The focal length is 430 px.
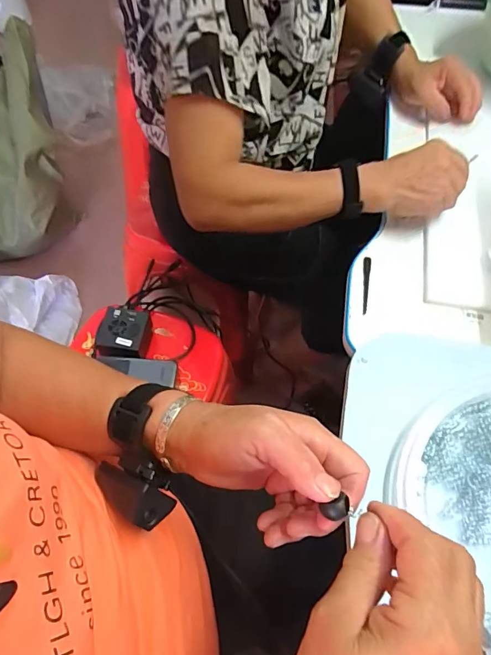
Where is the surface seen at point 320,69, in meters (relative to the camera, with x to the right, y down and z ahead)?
(0.093, -0.328, 0.678)

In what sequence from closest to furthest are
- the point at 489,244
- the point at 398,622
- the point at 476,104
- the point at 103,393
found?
1. the point at 398,622
2. the point at 103,393
3. the point at 489,244
4. the point at 476,104

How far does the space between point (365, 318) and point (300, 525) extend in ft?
1.08

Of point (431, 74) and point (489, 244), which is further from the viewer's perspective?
point (431, 74)

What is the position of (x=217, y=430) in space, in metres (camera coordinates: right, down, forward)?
(-0.018, 0.065, 0.252)

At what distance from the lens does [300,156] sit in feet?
2.48

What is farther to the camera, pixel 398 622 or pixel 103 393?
pixel 103 393

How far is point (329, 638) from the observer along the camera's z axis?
17.5 cm

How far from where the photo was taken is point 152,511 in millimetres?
277

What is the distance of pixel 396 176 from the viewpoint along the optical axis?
1.913 ft

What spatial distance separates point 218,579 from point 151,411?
23.1 centimetres

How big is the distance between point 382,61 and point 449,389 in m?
0.61

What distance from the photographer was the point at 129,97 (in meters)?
1.17

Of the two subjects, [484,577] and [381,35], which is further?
[381,35]

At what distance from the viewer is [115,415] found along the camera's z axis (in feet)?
0.97

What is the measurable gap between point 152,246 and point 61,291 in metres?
0.60

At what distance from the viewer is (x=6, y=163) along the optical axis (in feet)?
4.58

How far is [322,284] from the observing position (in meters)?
0.78

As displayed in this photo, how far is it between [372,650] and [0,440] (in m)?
0.21

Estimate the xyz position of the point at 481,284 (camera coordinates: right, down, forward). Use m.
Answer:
(0.280, -0.039, 0.565)

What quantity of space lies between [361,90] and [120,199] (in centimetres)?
116.2

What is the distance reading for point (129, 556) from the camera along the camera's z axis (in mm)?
274

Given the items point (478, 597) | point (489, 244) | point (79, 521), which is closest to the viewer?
point (478, 597)
